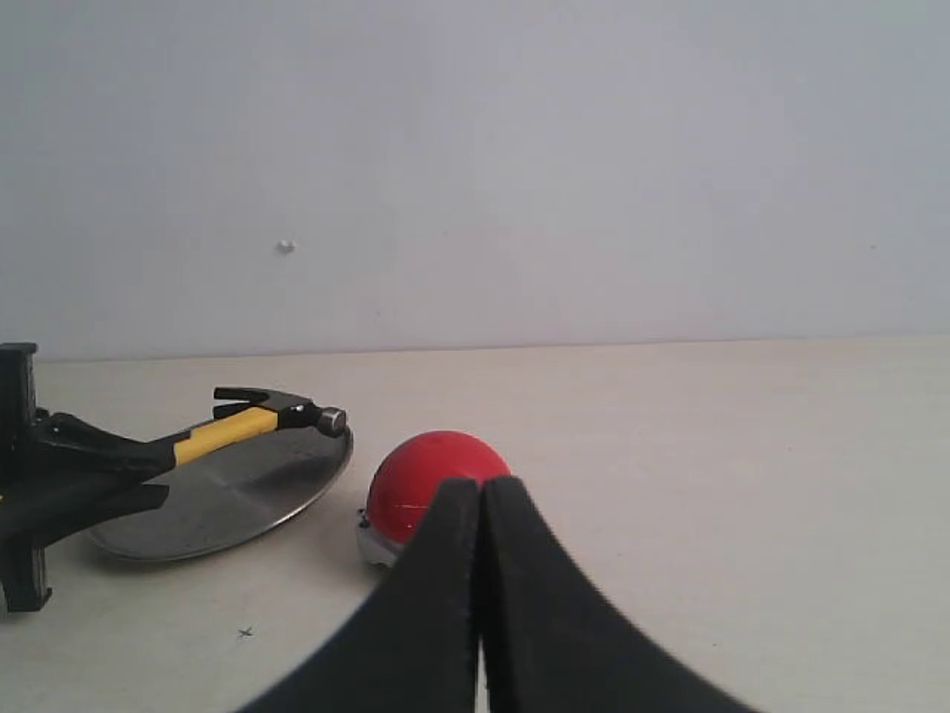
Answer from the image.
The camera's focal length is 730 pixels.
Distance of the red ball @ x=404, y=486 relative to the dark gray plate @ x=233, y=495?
Around 22.1cm.
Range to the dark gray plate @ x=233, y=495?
Around 58.2cm.
